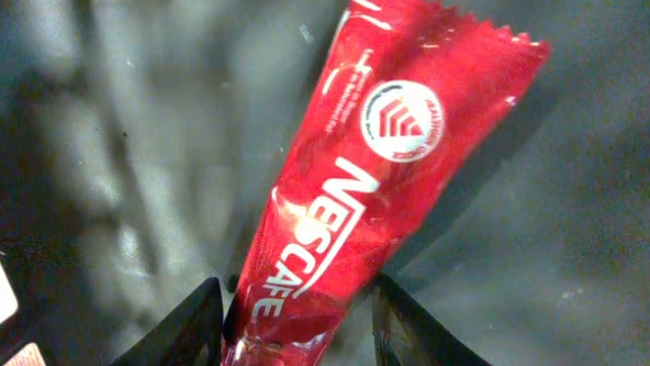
fingertip offset to the red packet located at (x=428, y=74) = right by 2.3 centimeters, up by 6.0 centimeters, back by 0.9 centimeters
